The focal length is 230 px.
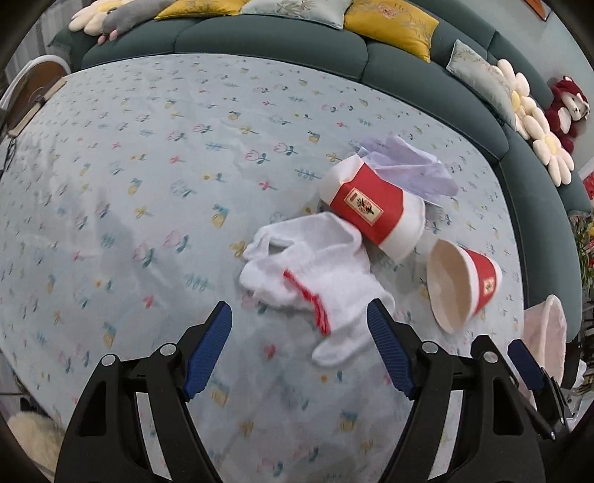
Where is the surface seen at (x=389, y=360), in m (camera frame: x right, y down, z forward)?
(0.039, 0.051, 0.083)

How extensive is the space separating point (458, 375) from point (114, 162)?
32.3cm

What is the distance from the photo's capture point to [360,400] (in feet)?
0.46

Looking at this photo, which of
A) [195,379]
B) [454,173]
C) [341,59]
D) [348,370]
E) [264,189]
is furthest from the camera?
[341,59]

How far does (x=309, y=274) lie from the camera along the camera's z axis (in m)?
0.15

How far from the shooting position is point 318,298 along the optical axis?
145mm

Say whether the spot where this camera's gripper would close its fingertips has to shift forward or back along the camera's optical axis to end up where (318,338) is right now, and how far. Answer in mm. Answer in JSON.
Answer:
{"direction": "forward", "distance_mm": 26}

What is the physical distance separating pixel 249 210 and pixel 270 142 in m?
0.09

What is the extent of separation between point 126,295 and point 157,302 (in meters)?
0.03

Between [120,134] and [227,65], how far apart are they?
21.2 cm

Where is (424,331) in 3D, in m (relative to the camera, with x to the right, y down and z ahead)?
(0.114, 0.080, 0.172)

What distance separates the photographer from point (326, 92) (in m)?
0.29

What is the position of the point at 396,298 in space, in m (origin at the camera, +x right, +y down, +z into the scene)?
(0.085, 0.048, 0.180)

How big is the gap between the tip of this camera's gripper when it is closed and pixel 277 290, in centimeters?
2.5

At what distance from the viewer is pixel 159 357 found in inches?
2.57

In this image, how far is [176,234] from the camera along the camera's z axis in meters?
0.17

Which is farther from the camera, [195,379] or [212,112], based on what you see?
[212,112]

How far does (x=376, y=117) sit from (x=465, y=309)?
0.27 m

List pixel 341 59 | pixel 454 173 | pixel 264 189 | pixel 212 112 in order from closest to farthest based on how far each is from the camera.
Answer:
pixel 264 189, pixel 212 112, pixel 454 173, pixel 341 59

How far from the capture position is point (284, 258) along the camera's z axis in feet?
0.52

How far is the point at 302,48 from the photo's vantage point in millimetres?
545

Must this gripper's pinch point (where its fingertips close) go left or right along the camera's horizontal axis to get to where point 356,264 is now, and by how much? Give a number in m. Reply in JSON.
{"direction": "right", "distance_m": 0.042}

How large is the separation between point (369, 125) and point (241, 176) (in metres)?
0.19

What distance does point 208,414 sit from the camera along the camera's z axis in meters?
0.12

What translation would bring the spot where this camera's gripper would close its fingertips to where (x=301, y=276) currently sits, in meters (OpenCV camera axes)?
(0.003, -0.012, 0.022)

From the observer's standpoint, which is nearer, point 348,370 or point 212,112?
point 348,370

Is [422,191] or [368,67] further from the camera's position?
[368,67]
